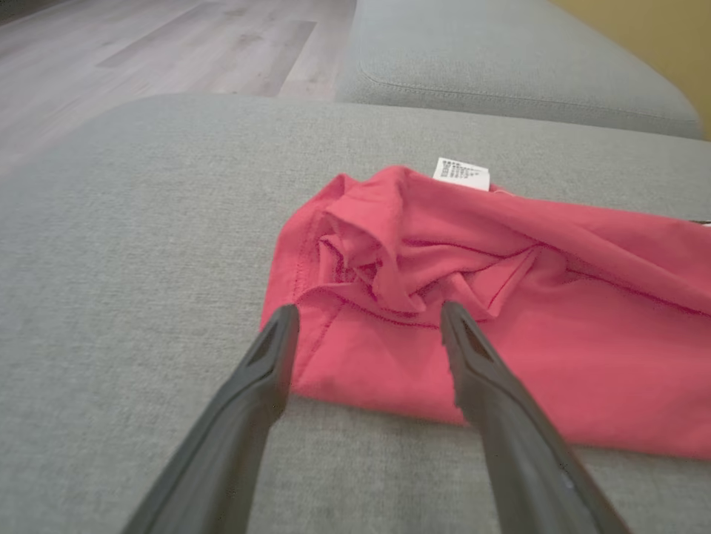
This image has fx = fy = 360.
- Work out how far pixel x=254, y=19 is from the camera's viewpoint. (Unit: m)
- 2.005m
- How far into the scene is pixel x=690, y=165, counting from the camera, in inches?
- 10.7in
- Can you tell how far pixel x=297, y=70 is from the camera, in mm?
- 1473mm
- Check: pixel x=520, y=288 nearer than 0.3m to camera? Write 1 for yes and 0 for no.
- 1
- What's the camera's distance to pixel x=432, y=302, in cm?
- 15.2cm
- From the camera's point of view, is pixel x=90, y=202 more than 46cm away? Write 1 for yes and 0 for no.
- 0
